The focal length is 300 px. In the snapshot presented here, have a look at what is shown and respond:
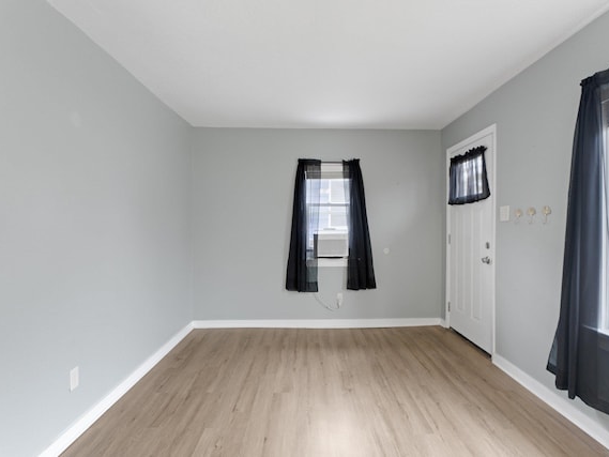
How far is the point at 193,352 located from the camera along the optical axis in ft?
10.2

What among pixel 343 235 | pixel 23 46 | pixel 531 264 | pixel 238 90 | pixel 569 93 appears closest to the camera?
pixel 23 46

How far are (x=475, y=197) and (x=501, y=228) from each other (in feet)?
1.61

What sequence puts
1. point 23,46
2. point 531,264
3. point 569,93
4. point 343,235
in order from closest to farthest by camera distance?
point 23,46 → point 569,93 → point 531,264 → point 343,235

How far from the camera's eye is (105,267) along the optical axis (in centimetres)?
219

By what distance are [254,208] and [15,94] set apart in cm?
249

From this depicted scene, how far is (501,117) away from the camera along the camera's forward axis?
260cm

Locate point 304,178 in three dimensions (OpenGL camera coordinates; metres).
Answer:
(0.01, 0.64, -3.79)

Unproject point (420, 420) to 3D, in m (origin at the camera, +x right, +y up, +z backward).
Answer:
(0.78, -1.29, -1.97)

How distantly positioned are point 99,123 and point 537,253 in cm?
337

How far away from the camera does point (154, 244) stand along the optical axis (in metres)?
2.92

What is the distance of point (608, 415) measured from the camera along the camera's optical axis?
5.38 feet

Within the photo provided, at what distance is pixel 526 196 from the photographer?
2321mm

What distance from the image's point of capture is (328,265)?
384 cm

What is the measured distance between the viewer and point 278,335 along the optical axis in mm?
3560

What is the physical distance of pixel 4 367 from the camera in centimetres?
147

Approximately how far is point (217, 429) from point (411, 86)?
3103 millimetres

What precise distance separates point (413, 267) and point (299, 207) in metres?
1.71

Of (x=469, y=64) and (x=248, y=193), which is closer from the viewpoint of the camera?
(x=469, y=64)

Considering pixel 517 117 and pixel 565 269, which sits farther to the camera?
pixel 517 117

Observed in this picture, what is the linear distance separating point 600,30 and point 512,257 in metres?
1.63

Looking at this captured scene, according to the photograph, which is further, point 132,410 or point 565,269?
point 132,410

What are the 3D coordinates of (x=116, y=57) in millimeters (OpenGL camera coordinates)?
(-1411, 1287, -2274)
